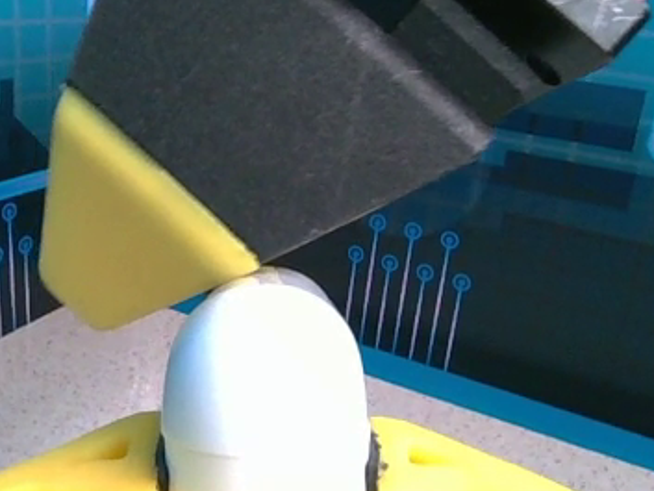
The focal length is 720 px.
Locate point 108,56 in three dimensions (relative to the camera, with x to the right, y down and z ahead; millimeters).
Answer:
(-29, -25, 91)

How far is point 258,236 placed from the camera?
0.309ft

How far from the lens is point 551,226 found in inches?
25.98

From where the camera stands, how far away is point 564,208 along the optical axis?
65.1 centimetres

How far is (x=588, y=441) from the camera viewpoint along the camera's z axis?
659mm

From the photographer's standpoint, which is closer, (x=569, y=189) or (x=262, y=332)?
(x=262, y=332)

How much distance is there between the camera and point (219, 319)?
0.075 metres

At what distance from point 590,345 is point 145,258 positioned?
63.8 cm

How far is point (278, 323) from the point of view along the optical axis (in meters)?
0.075

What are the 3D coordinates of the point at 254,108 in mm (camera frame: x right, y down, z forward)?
(-9, -18, 93)

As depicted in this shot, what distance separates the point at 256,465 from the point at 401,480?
0.016 meters

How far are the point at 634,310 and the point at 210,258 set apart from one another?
0.626 m

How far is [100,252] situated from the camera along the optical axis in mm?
104

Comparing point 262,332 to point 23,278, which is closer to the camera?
point 262,332

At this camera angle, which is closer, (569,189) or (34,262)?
(569,189)

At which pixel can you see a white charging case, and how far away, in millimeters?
[264,473], 67 millimeters

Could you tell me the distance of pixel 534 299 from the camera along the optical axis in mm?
685

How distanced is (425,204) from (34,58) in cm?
39.3
